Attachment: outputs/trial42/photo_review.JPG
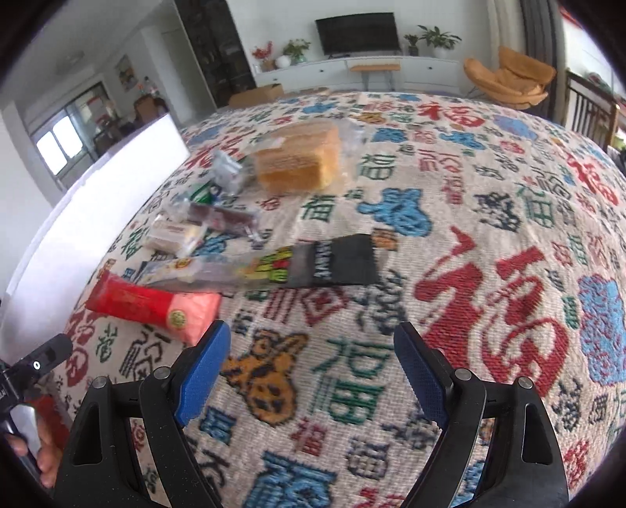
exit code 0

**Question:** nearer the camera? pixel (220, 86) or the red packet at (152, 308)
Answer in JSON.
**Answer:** {"answer": "red packet at (152, 308)"}

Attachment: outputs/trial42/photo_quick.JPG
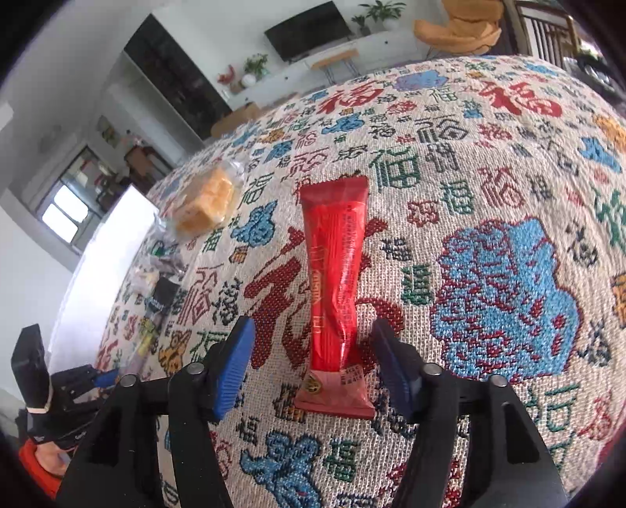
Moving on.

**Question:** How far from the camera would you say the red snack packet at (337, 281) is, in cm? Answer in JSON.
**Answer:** {"answer_cm": 12.2}

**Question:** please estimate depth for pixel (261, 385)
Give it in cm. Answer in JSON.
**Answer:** {"answer_cm": 13.7}

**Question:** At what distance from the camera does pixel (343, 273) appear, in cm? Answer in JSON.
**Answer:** {"answer_cm": 12.3}

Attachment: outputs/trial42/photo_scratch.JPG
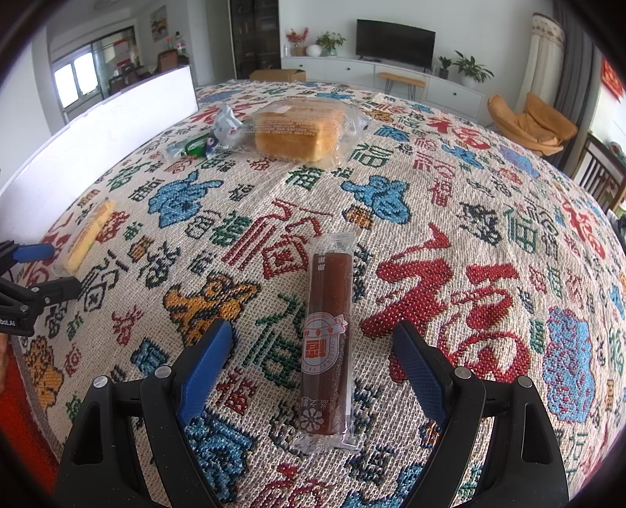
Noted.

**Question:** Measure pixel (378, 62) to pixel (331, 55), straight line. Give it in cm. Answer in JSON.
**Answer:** {"answer_cm": 58.7}

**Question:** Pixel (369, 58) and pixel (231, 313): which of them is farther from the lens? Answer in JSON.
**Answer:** {"answer": "pixel (369, 58)"}

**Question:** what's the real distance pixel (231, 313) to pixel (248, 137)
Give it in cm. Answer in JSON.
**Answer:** {"answer_cm": 16.5}

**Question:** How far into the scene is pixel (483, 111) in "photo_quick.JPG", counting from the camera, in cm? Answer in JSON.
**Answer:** {"answer_cm": 17.2}

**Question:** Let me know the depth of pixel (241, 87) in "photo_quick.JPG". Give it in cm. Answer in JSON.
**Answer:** {"answer_cm": 245.6}

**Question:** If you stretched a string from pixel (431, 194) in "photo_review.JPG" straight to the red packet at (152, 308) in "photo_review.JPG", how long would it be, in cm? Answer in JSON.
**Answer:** {"answer_cm": 23.8}

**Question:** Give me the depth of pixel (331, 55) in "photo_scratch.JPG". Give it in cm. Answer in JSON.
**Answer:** {"answer_cm": 209.0}

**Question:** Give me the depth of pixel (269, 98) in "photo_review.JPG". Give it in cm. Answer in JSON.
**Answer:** {"answer_cm": 229.0}

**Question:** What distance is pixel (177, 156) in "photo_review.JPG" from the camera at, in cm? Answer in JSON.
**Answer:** {"answer_cm": 36.5}

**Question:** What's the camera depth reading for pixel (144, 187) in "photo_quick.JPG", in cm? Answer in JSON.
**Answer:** {"answer_cm": 344.2}

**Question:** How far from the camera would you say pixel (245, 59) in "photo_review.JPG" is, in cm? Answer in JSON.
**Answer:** {"answer_cm": 219.6}

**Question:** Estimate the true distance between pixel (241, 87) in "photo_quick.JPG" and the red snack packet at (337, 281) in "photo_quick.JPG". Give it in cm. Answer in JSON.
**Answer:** {"answer_cm": 334.4}

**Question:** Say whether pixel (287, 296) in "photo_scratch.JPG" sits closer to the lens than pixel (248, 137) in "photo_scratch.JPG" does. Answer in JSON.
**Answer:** {"answer": true}

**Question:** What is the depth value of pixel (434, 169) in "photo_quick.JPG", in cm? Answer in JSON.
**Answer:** {"answer_cm": 16.1}

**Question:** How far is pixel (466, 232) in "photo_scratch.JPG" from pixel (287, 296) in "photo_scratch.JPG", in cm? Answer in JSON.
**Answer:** {"answer_cm": 14.5}

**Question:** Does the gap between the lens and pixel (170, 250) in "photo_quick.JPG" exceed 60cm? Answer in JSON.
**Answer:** {"answer": false}

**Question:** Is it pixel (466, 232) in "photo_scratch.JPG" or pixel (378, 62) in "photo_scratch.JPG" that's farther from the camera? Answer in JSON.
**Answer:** {"answer": "pixel (378, 62) in \"photo_scratch.JPG\""}

